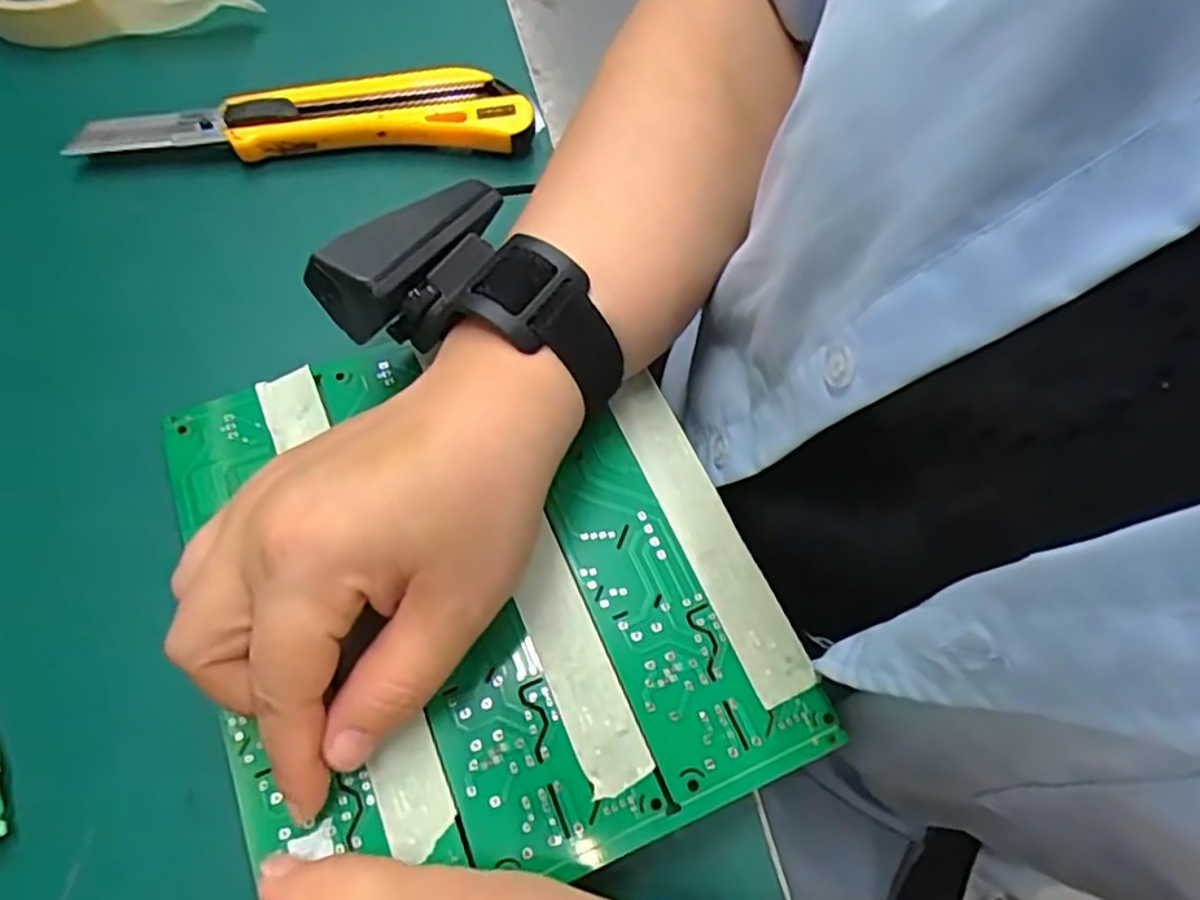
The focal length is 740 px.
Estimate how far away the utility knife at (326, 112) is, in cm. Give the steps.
Edge pixels: (86, 124), (534, 112)
Physical size parallel to the image plane ≈ 19.5 cm
Size in pixels = √((534 - 86)² + (124 - 112)²) = 448 px
Distance = focal length × physical size / size in pixels = 740 × 19.5 / 448 = 32.2 cm
